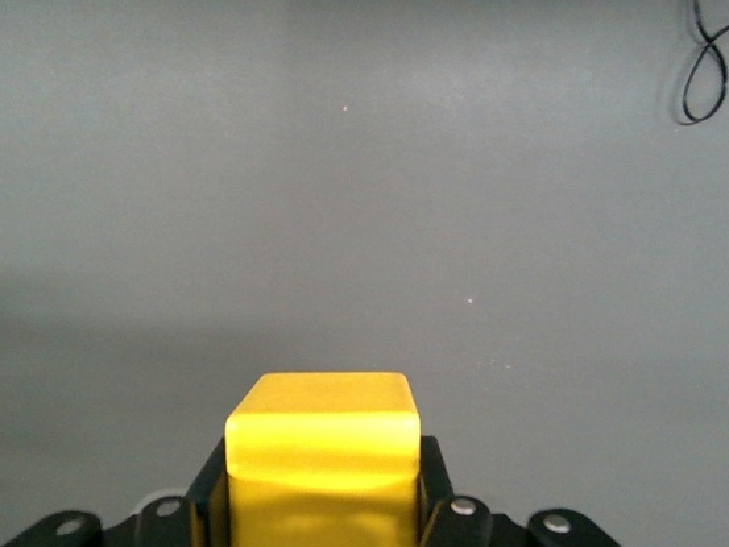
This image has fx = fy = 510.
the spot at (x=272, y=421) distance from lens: 12.8 cm
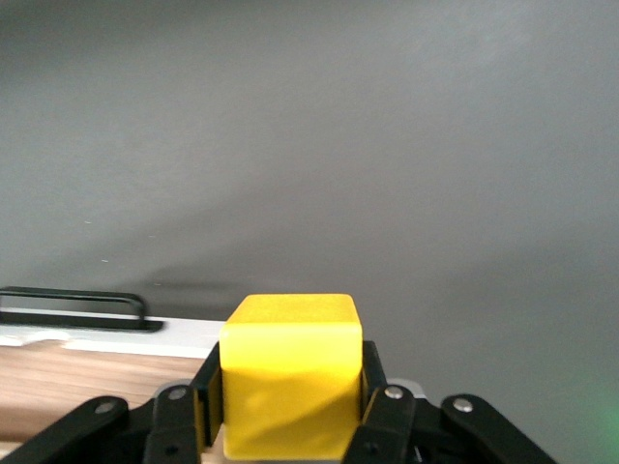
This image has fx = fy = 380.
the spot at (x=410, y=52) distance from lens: 48.5 cm
